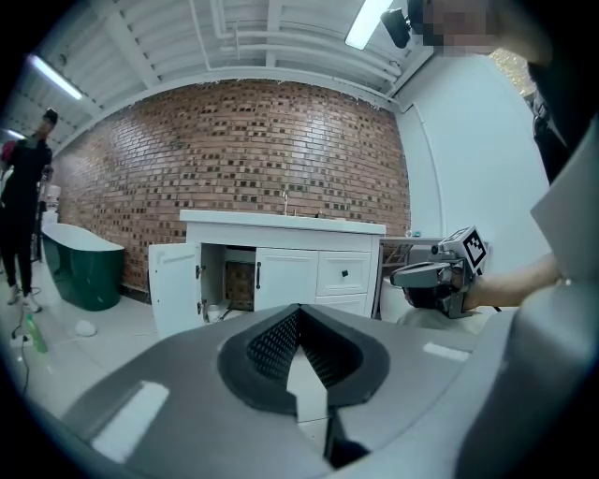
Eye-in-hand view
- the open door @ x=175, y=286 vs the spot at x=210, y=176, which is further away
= spot at x=210, y=176
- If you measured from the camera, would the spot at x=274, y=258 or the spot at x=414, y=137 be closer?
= spot at x=274, y=258
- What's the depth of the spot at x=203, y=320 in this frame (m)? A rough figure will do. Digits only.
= 0.59
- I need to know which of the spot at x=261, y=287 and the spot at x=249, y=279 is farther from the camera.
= spot at x=249, y=279
